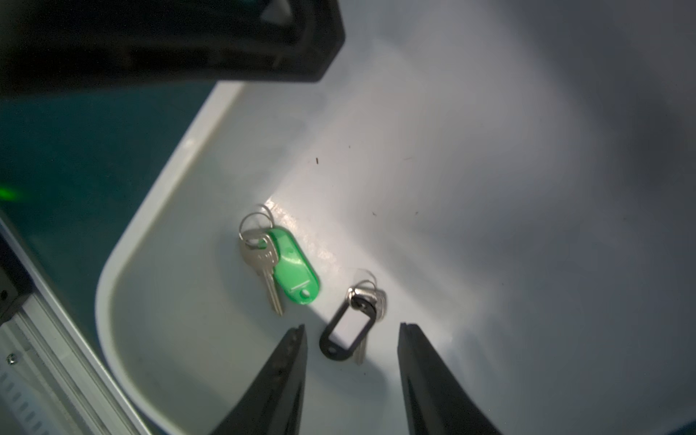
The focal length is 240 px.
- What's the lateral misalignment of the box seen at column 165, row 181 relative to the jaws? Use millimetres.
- Best guess: 58 millimetres to the left.
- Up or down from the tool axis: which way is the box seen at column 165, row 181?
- The gripper should go up.
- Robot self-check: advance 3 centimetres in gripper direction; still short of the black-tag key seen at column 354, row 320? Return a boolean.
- True
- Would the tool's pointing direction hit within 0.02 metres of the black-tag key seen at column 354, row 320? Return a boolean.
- False
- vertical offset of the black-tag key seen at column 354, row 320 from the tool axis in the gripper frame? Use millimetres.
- You'd move 40 millimetres down.
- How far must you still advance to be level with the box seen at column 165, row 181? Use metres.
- 0.006 metres along the approach axis.
